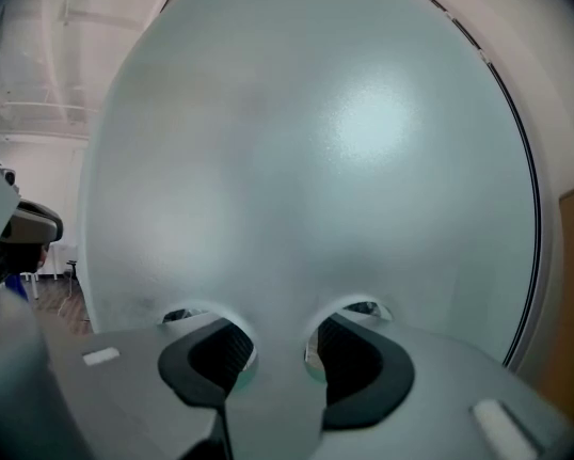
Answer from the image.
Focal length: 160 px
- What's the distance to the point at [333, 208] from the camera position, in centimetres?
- 9.2 cm
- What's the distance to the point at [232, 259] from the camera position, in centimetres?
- 9.3 cm
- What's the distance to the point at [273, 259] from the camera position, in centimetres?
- 9.3 cm
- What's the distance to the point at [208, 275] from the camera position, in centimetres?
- 9.3 cm
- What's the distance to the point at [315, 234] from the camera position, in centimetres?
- 9.3 cm
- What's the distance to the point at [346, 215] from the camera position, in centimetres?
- 9.2 cm
